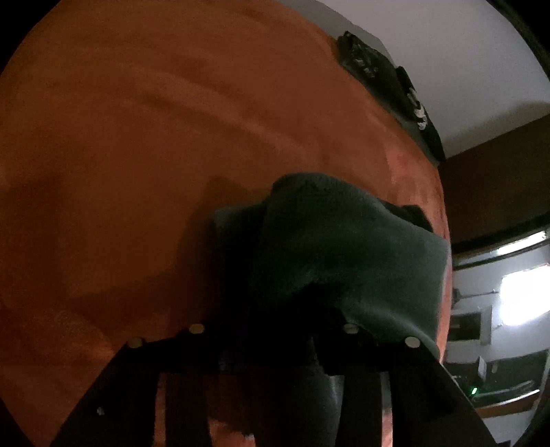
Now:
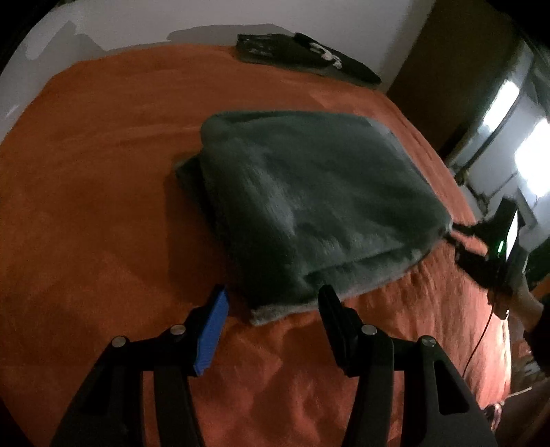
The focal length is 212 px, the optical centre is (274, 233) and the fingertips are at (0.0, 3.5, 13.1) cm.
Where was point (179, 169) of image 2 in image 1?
[221, 222]
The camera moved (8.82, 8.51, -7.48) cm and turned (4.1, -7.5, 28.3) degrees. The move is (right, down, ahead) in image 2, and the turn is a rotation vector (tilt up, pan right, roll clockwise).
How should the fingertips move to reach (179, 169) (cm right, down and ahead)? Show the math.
Same point in image 1: (221, 222)
Lens distortion: too large to triangulate
Depth by eye ~ 21.4 cm
Right of the camera ~ -10.7 cm
Down from the camera ~ -7.3 cm
Offset = (right, down, depth) - fingertips = (-10.7, -7.3, 21.4) - (0.0, 3.5, 13.1) = (-10.7, -10.8, 8.3) cm
Between the fingers? no
